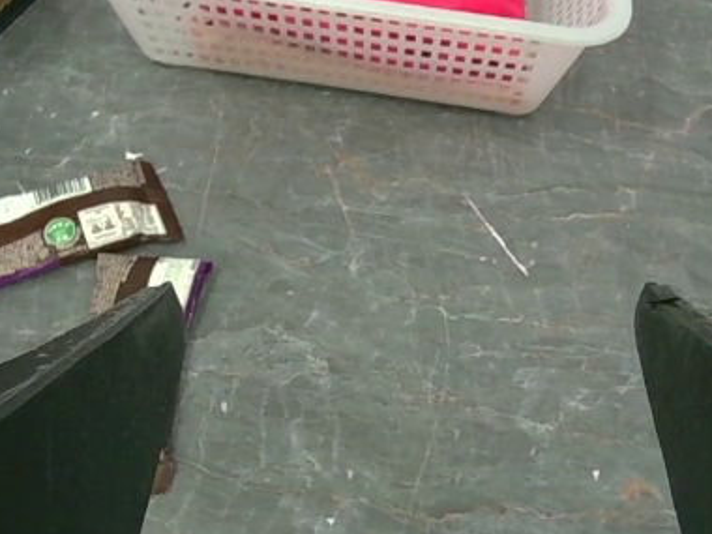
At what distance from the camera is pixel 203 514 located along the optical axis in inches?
15.35

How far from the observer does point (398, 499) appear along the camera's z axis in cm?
39.6

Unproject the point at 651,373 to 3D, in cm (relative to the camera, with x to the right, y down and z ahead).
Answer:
(5.1, 1.9, 13.9)

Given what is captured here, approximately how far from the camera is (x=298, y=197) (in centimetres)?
49.9

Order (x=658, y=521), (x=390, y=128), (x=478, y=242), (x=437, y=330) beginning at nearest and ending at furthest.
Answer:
1. (x=658, y=521)
2. (x=437, y=330)
3. (x=478, y=242)
4. (x=390, y=128)

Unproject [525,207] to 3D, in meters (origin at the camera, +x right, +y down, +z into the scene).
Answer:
(0.107, -0.038, 0.501)

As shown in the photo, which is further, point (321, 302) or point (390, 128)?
point (390, 128)

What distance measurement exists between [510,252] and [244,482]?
20.0cm

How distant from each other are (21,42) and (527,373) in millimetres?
411

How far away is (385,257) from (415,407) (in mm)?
95

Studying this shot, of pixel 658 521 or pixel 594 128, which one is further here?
pixel 594 128

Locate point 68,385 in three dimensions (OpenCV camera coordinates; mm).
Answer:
(-36, 15, 105)

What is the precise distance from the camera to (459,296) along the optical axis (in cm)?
46.2

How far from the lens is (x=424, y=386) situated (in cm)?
43.0

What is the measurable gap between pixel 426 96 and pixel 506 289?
0.491 feet

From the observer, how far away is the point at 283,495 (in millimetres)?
396

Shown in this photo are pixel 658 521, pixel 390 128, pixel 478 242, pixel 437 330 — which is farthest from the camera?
pixel 390 128

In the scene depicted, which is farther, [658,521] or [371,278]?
[371,278]

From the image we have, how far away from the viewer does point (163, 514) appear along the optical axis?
1.279 ft

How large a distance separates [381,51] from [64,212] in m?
0.206

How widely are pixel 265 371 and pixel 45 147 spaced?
0.212 meters

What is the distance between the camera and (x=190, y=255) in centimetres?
47.2

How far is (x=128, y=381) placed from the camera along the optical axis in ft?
0.410
